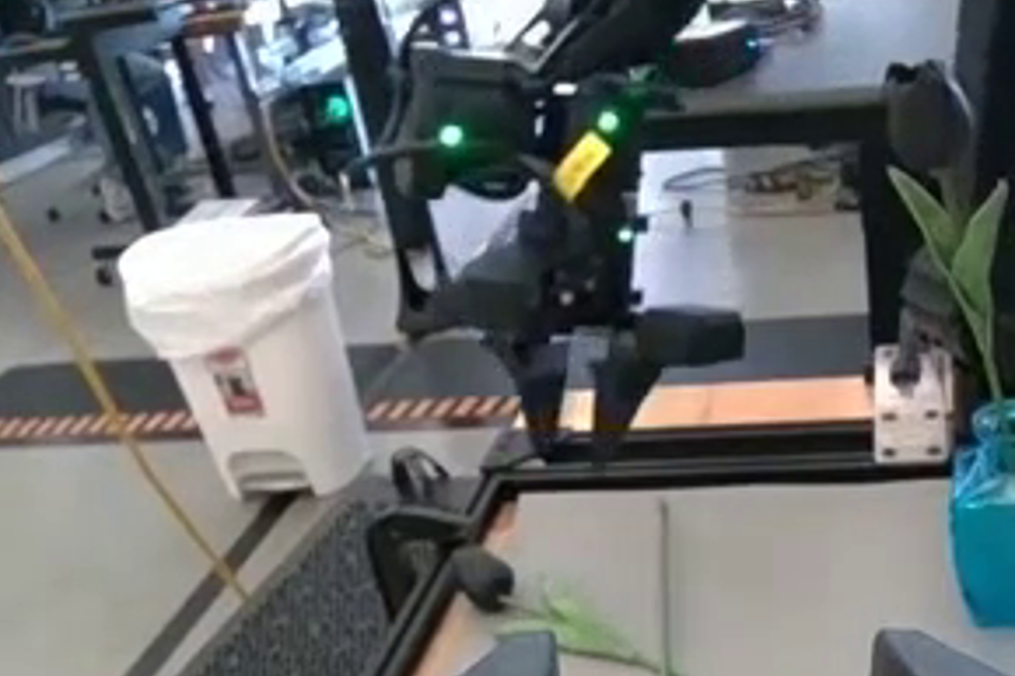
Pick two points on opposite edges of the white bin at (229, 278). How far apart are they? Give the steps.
Physical size ~ 61.6 cm
Opposite edges: (217, 220), (268, 488)
Size in pixels = sqrt((268 - 217)**2 + (488 - 220)**2) = 273 px
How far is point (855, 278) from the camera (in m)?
3.176
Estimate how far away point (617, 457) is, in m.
0.874
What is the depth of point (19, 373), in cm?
362.0
